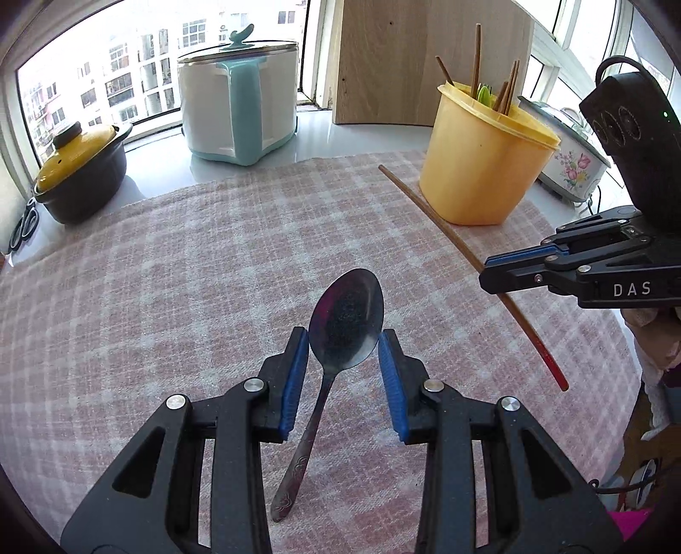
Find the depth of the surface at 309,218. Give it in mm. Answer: 254
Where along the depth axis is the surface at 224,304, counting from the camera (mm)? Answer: 189
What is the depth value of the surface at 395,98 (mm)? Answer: 409
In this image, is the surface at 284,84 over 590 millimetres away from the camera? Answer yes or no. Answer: No
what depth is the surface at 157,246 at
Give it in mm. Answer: 211
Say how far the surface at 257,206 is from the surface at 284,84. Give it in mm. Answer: 163
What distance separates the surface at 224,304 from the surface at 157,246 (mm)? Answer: 104
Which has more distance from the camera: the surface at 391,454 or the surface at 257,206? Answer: surface at 257,206
